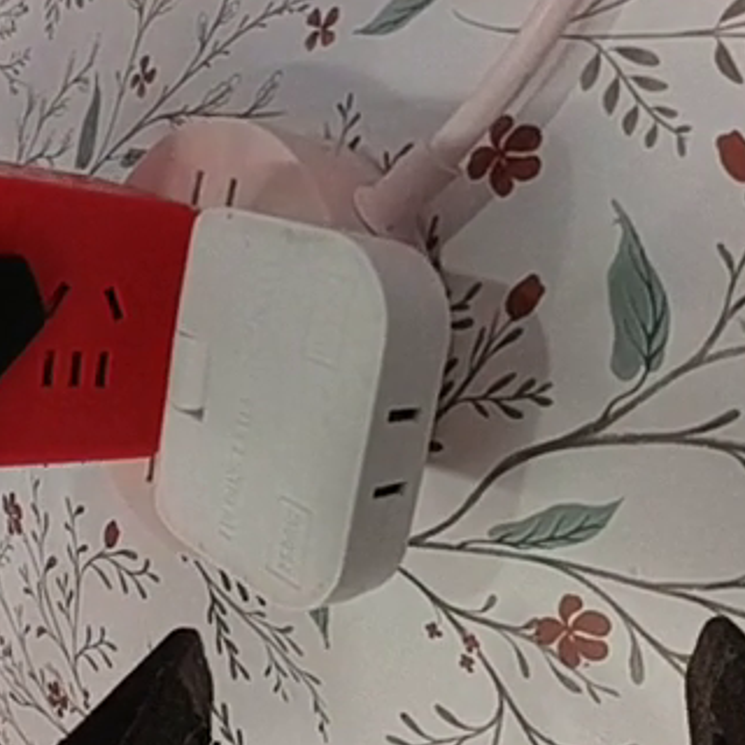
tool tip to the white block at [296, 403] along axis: 0.04 m
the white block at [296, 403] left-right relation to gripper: left
